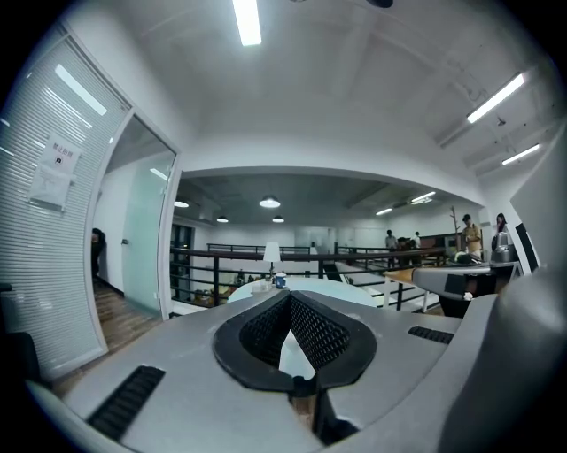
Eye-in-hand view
camera range to the cup near (280,280) ... 0.85 meters
viewer distance to the spot at (211,126) ... 1.83 meters
the spot at (252,125) z-depth ... 1.82 meters
estimated depth of the spot at (291,154) ... 1.73 meters
farther from lens, the spot at (236,232) or the spot at (339,286) ... the spot at (236,232)
the spot at (299,255) distance from the cup near (280,280) ... 0.78 meters
